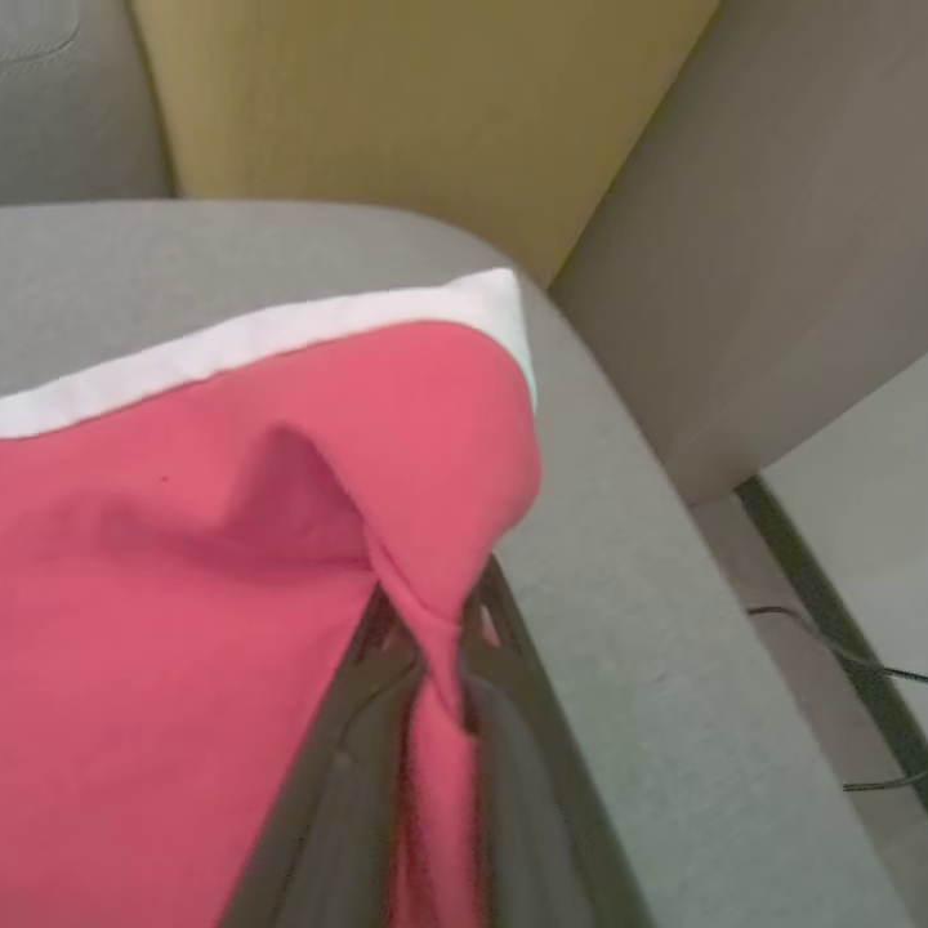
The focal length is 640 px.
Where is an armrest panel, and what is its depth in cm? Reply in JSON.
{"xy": [829, 219], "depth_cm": 37.1}
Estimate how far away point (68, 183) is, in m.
0.37
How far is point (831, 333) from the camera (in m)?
0.41
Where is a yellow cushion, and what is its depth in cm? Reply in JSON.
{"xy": [405, 116], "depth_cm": 34.5}
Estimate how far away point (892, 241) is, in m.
0.34
